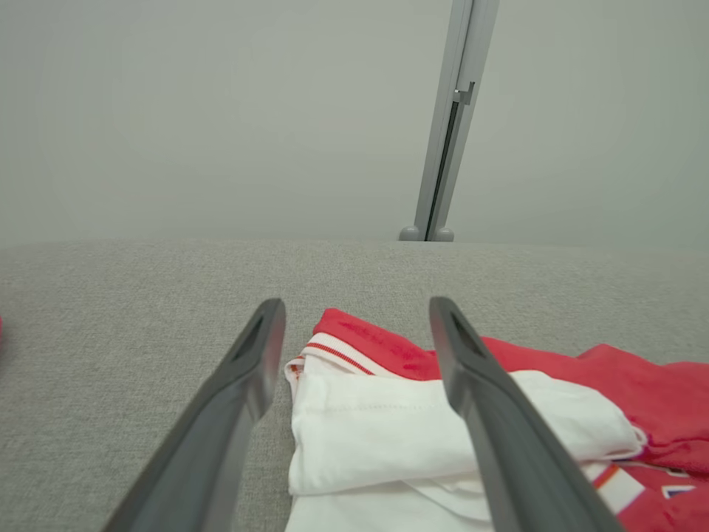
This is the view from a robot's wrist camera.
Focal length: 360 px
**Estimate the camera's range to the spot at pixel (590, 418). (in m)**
roughly 0.139 m

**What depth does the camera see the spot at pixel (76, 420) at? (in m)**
roughly 0.179 m

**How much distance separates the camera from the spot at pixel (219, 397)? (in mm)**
roughly 71 mm

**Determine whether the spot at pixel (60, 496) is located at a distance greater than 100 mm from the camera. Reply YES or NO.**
YES

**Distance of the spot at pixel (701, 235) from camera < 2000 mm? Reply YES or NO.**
YES

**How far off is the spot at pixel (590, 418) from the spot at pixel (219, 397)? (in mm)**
roughly 144 mm

